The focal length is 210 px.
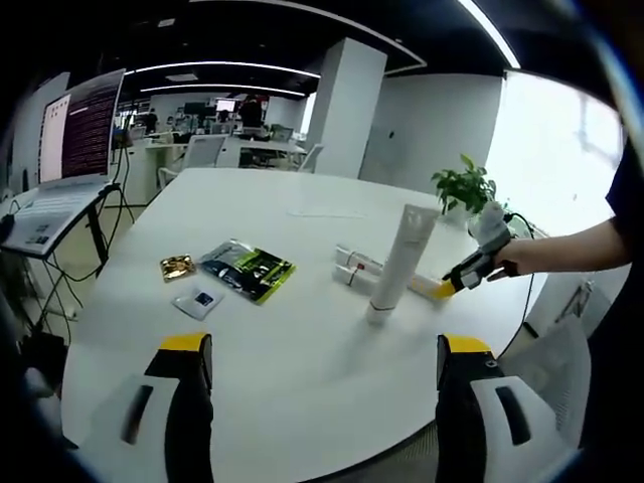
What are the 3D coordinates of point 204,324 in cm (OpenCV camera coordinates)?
(-16.3, 11.1, 23.8)

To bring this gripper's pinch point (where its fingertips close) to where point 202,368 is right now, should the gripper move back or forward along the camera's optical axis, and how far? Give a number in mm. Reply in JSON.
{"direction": "back", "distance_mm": 52}

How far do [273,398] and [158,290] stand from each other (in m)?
0.241

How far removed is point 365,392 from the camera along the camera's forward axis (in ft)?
0.669

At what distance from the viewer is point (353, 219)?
678mm

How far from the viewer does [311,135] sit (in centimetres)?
302.9

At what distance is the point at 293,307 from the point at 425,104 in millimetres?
3637

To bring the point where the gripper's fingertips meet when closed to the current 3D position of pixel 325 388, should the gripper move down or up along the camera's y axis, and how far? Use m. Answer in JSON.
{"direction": "down", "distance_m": 0.118}

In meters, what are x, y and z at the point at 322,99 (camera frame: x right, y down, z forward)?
(-0.058, -2.160, 2.712)

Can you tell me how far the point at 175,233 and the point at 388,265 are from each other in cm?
44.3

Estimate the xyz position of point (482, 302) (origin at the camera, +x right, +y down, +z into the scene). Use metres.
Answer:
(0.384, 0.149, 0.406)

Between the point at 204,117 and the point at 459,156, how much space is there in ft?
19.435

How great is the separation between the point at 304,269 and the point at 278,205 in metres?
0.319

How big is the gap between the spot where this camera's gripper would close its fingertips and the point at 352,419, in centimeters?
15.3

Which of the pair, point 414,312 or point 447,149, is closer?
point 414,312

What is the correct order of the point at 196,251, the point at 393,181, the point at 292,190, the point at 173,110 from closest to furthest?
1. the point at 196,251
2. the point at 292,190
3. the point at 393,181
4. the point at 173,110

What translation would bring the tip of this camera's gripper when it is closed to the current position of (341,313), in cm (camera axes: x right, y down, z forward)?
(2.6, 6.0, 19.3)

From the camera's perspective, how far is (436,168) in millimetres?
2619

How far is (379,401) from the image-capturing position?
7.64 inches

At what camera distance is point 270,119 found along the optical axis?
5.453 metres

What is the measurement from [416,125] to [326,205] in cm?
308.0

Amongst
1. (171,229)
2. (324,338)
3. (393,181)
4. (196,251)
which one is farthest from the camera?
(393,181)

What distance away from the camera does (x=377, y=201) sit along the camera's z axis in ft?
3.119

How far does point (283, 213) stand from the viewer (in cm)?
60.4

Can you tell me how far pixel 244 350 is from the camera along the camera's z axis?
223 mm

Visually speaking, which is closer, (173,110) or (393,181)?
(393,181)

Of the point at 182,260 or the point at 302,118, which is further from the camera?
the point at 302,118
